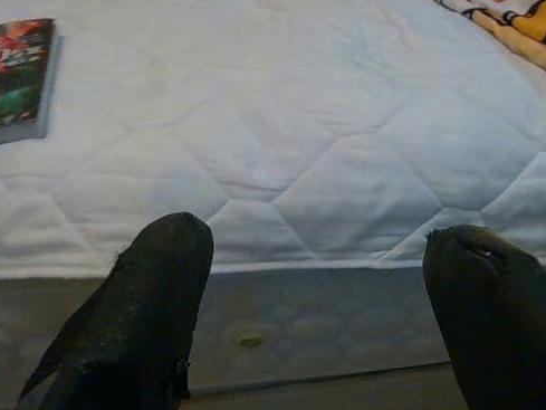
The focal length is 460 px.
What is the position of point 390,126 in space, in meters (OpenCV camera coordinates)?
(0.109, -0.072, 0.424)

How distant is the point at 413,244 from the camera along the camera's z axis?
0.415 metres

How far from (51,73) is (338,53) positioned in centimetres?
30.6

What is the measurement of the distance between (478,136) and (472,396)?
0.386 m

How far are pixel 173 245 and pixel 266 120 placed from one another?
1.169 ft

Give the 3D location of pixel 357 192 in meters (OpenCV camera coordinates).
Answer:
(0.074, -0.010, 0.399)

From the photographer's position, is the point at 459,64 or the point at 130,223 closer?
the point at 130,223

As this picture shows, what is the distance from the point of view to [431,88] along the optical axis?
1.490 ft

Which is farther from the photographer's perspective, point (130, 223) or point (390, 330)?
point (390, 330)

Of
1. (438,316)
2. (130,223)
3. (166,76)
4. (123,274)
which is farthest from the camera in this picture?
(166,76)

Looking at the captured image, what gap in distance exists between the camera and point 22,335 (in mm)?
434

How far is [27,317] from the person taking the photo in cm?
41.6

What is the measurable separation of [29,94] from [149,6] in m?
0.252

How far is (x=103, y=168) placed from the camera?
39.8 centimetres

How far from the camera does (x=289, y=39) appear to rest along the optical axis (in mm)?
533

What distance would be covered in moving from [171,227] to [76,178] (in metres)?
0.334

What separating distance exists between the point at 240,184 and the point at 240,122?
0.223ft

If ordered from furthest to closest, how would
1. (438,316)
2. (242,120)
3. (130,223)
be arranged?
(242,120)
(130,223)
(438,316)

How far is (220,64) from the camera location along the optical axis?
0.499 meters

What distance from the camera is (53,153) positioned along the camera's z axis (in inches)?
15.99

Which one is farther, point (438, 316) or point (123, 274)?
point (438, 316)

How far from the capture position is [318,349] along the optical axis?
1.697 ft

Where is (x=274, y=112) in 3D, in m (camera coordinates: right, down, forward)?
(0.001, -0.088, 0.437)
